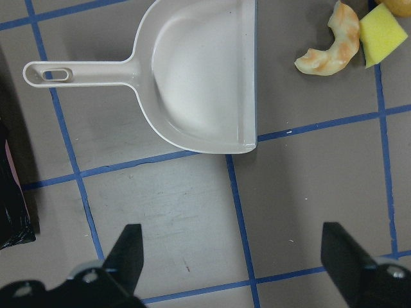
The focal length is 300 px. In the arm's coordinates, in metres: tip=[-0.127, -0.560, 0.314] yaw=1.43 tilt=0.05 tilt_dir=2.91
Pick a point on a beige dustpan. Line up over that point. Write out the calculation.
Beige dustpan: at (193, 77)
Going straight down, the gripper lands at: (222, 149)
Offset right in the image ≈ -0.041 m
Offset up in the image ≈ 0.105 m
Image right, in the arm's axes = (cos(yaw), sin(yaw)) = (cos(1.43), sin(1.43)) = (0.140, 0.990)
Image up, in the arm's axes = (-sin(yaw), cos(yaw)) = (-0.990, 0.140)
Move = offset right × image right + offset up × image up = -0.041 × (0.140, 0.990) + 0.105 × (-0.990, 0.140) = (-0.110, -0.026) m
New position = tip + move = (-0.127, -0.560) + (-0.110, -0.026) = (-0.237, -0.586) m
Length of the move = √((-0.110)² + (-0.026)²) = 0.113 m
Lined up to begin with (within 0.02 m)? 0.113 ≥ 0.02, so no
